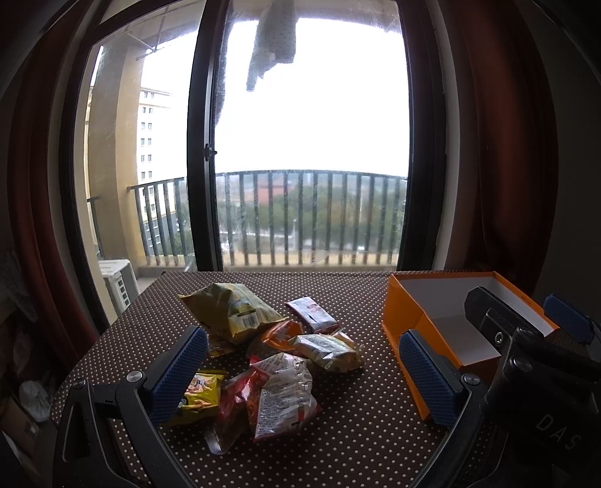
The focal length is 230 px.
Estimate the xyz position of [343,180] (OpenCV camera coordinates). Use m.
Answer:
(0.144, -0.283, 0.792)

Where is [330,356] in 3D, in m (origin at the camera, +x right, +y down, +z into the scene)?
(0.038, 0.133, 0.295)

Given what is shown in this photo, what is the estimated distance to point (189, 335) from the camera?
8.8 cm

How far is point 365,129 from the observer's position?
2.331 feet

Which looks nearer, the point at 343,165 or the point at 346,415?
the point at 346,415

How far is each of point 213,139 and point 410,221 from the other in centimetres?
76.8

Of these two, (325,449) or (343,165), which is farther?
(343,165)

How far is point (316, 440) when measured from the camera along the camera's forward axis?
0.225 metres

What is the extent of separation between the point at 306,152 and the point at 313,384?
708 mm

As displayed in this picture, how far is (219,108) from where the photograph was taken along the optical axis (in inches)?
25.28

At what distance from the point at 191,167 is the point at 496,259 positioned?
1056 millimetres

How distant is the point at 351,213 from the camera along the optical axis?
846 millimetres

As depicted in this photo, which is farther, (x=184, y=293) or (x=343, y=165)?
(x=343, y=165)

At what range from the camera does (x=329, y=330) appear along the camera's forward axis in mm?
422

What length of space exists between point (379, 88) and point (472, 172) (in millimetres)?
440

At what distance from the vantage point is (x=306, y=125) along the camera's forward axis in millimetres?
702

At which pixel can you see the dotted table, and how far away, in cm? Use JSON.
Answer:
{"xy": [368, 442], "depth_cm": 21.6}

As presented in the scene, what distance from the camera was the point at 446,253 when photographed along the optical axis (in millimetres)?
681
